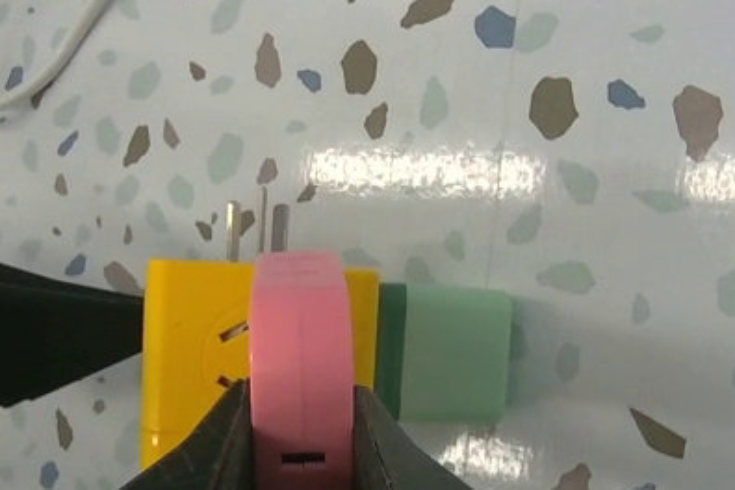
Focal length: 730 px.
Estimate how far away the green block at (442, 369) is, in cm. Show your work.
Physical span ≈ 3.9 cm
Opposite edges: (439, 421), (447, 287)
Span in the image = √((447 − 439)² + (421 − 287)²) = 134 px
Distance = focal length × physical span ÷ span in the image = 730 × 3.9 ÷ 134 = 21.2 cm
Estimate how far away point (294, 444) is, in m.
0.117
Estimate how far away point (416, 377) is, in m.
0.204
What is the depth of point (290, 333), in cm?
11.7
